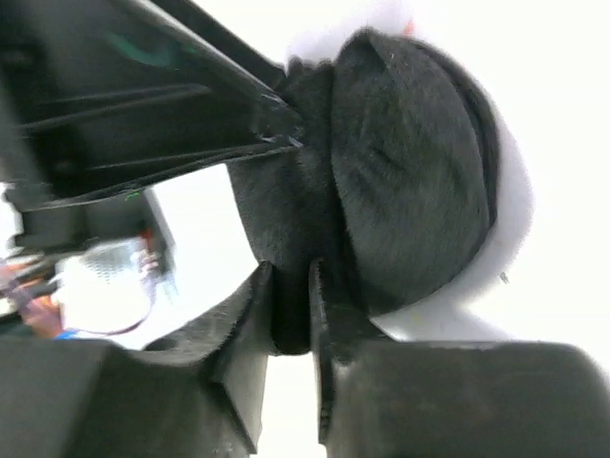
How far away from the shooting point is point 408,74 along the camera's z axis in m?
0.108

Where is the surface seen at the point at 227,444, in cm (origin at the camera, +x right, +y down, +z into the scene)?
(-1.4, 3.9, 7.3)

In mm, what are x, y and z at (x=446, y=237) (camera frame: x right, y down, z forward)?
(39, 2, 110)

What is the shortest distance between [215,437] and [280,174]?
0.090 m

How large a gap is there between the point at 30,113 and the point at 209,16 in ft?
0.285

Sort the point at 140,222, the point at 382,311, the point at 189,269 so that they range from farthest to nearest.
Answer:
the point at 140,222, the point at 189,269, the point at 382,311

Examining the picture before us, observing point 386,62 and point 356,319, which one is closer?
point 356,319

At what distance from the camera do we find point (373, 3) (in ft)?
0.425

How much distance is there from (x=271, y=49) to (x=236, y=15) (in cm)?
4.6

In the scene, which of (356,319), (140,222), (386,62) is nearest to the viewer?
(356,319)

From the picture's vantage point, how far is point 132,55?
109 millimetres

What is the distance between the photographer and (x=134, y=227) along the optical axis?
1.604ft

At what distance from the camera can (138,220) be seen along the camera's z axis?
49.1cm

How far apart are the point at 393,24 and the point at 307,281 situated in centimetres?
8.7

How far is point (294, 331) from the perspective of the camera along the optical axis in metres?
0.139

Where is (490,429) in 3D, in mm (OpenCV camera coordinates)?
(14, 15, 30)

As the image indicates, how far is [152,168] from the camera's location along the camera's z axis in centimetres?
12.6

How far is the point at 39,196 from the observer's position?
0.112m

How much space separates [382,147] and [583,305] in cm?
6.5

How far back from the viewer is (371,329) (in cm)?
8.4

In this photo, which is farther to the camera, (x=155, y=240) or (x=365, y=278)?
(x=155, y=240)

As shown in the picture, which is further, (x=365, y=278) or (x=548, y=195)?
(x=365, y=278)

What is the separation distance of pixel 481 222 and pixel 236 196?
0.090 metres
